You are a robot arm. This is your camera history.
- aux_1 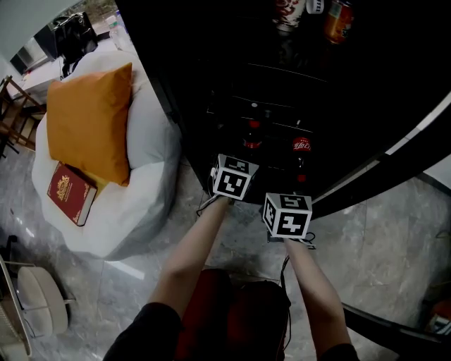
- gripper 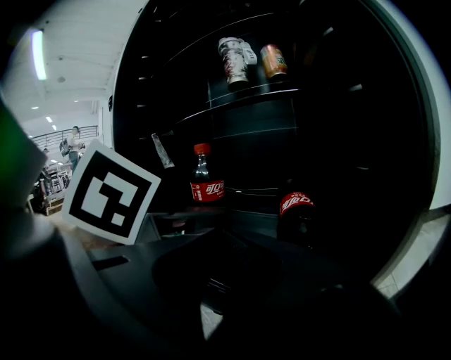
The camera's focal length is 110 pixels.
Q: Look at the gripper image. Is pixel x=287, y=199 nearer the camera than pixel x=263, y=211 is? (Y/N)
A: Y
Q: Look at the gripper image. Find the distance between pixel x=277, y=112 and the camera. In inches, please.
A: approximately 10.5 in
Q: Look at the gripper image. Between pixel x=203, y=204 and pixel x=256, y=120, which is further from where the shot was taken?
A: pixel x=256, y=120
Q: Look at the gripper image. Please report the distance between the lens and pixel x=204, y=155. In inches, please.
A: approximately 6.8 in
